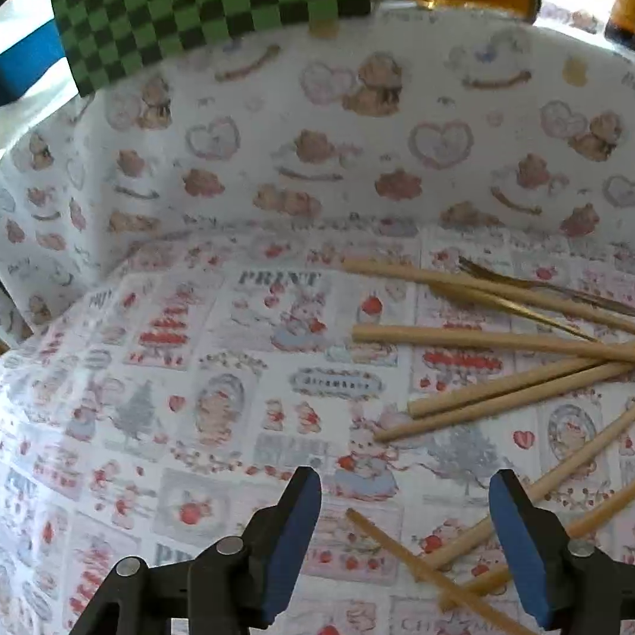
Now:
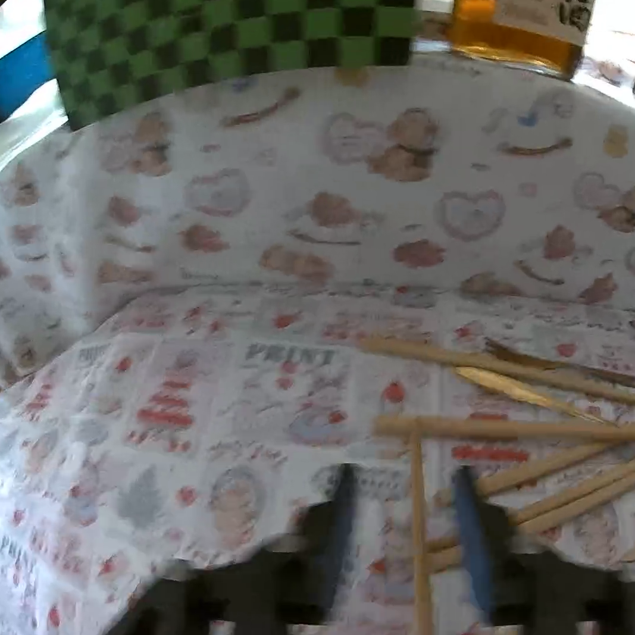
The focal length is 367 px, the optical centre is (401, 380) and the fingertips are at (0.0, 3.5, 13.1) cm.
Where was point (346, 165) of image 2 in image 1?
[324, 105]
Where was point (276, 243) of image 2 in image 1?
[267, 182]
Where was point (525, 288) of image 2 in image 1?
[504, 218]
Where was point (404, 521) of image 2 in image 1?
[373, 419]
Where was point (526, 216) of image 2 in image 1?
[496, 144]
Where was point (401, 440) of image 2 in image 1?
[375, 346]
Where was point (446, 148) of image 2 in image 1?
[412, 84]
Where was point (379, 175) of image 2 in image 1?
[354, 112]
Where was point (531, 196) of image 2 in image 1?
[498, 126]
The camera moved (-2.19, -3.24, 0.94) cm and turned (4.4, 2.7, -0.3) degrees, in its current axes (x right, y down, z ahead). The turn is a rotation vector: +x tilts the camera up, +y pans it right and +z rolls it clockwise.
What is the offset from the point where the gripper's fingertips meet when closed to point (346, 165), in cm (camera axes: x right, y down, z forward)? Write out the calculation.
In image 1: (324, 105)
Lens distortion: too large to triangulate
Estimated depth ≈ 15.1 cm
Right of the camera ≈ -2.6 cm
Down from the camera ≈ -10.2 cm
Offset = (right, down, depth) - fingertips = (-2.6, -10.2, 15.1) - (0.0, 3.5, 13.1) = (-2.6, -13.7, 2.0) cm
Would the fingertips close on that exact spot? no
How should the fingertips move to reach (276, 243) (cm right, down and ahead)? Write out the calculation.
In image 1: (267, 182)
Lens distortion: too large to triangulate
Estimated depth ≈ 19.4 cm
Right of the camera ≈ -7.3 cm
Down from the camera ≈ -8.0 cm
Offset = (right, down, depth) - fingertips = (-7.3, -8.0, 19.4) - (0.0, 3.5, 13.1) = (-7.3, -11.5, 6.3) cm
Would the fingertips close on that exact spot? no
